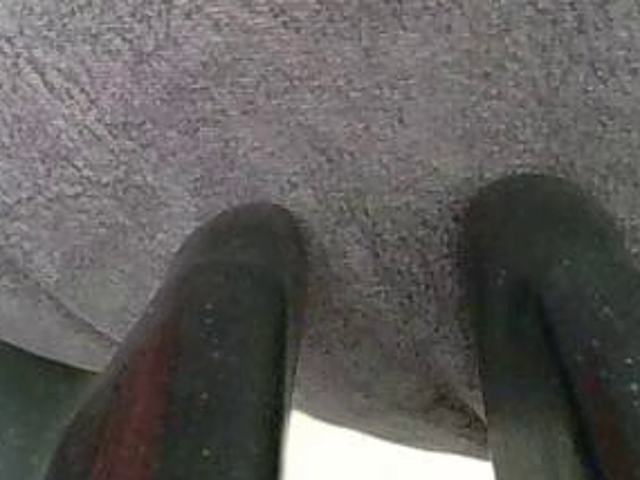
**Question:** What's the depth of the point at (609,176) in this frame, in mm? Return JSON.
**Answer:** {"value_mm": 95}

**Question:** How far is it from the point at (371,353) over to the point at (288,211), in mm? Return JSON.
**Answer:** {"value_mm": 24}

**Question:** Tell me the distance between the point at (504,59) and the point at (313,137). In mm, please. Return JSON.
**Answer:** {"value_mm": 23}

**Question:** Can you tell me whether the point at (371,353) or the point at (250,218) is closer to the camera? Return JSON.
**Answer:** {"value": "point at (250,218)"}

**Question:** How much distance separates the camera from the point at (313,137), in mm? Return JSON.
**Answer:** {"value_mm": 102}

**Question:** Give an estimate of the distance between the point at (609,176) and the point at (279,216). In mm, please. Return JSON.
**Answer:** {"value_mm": 35}

